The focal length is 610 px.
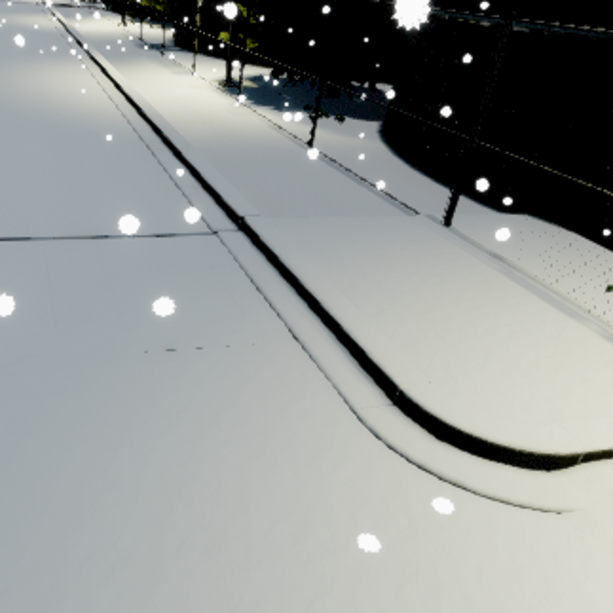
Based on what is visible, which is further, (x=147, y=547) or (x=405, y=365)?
(x=405, y=365)

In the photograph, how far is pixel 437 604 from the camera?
4.02m

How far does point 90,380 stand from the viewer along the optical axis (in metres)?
5.33

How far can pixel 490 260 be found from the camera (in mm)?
9016

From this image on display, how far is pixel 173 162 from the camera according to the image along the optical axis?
11.8m

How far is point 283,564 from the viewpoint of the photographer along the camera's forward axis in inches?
158

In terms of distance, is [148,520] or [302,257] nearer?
[148,520]

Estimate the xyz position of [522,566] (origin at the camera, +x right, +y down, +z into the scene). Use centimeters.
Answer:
(145, 181, 448)

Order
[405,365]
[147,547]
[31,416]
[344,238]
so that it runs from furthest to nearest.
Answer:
1. [344,238]
2. [405,365]
3. [31,416]
4. [147,547]

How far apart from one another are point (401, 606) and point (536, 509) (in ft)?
5.27

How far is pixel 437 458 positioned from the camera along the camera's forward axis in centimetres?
523

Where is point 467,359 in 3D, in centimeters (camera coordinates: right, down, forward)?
(154, 54, 641)

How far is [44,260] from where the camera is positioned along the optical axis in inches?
288

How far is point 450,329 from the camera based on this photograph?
273 inches

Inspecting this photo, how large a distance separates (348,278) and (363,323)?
1208mm

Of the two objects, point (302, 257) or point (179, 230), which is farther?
point (179, 230)

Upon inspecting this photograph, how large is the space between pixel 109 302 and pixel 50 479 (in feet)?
9.28

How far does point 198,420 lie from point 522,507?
2.63 metres

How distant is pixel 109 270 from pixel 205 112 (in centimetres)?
1039

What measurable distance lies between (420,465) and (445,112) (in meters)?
6.37

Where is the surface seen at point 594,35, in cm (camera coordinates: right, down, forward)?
(416, -403, 1014)

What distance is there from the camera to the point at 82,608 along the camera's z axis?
340 cm

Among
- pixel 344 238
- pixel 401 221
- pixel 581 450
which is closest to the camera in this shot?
pixel 581 450
